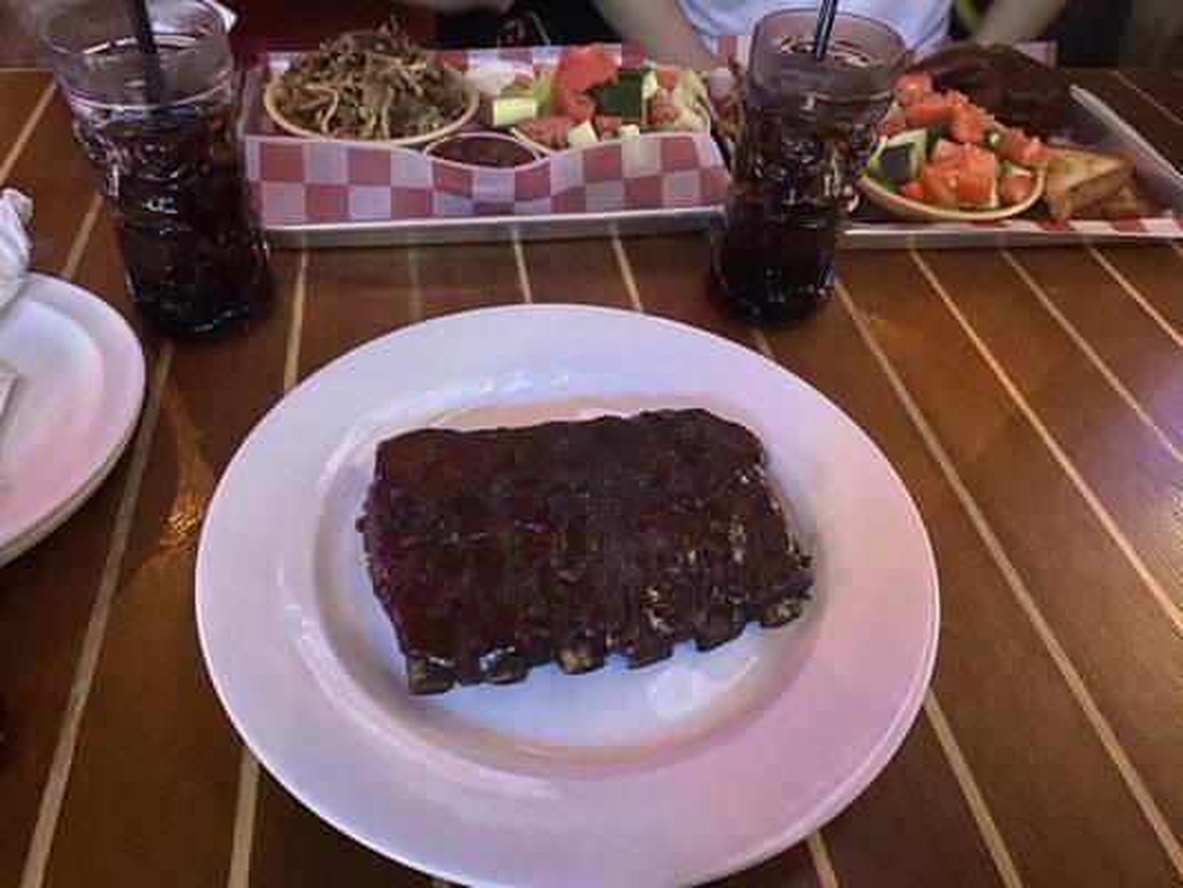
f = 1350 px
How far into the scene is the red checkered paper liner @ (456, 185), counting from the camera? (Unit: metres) around 0.781 metres
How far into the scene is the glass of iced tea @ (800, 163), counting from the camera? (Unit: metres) around 0.669 metres
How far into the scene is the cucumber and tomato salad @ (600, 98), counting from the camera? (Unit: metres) around 0.877 metres
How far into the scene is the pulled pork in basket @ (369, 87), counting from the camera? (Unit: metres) around 0.868 metres
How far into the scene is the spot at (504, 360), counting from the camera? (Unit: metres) around 0.654 metres
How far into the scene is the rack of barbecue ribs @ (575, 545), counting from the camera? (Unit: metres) around 0.550 metres
